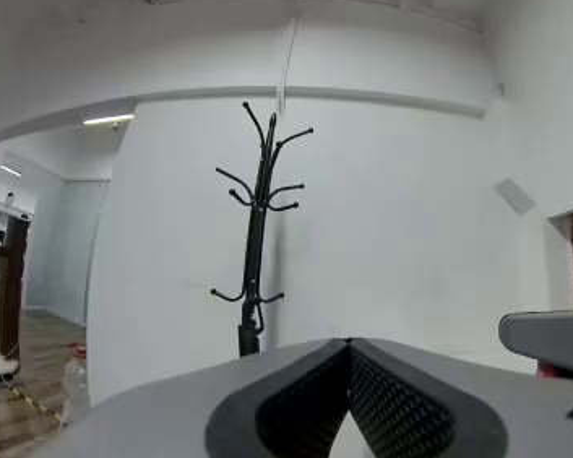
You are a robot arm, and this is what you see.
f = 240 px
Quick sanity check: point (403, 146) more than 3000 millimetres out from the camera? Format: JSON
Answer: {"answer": false}
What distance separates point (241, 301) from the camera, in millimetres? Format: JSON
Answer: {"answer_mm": 1208}
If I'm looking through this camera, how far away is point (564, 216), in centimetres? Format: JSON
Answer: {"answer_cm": 87}
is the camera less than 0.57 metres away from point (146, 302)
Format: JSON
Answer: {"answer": false}
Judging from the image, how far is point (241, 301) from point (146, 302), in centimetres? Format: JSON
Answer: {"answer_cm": 55}
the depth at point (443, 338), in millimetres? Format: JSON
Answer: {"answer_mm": 990}
